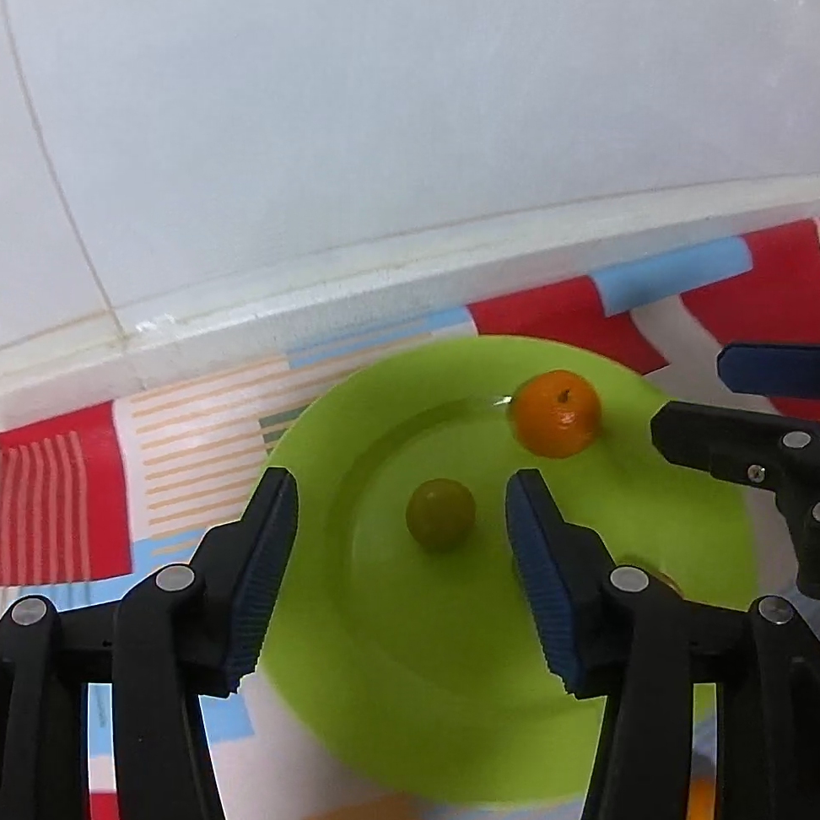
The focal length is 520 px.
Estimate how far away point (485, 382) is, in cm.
25.7
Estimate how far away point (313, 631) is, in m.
0.173
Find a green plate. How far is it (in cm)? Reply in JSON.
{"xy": [405, 654], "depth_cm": 17.3}
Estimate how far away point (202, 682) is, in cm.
6.6
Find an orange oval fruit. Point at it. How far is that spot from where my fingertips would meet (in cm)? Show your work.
Where the fingertips would meet: pixel (400, 483), depth ≈ 13.1 cm
Orange oval fruit: pixel (555, 410), depth ≈ 21.7 cm
Forward = object depth - fingertip depth = 21.7 - 13.1 = 8.6 cm
Right of the fingertips ≈ 6.7 cm
Down from the fingertips ≈ -0.8 cm
Straight-line distance = √(forward² + right² + down²) = √(8.6² + 6.7² + (-0.8)²) = 10.9 cm
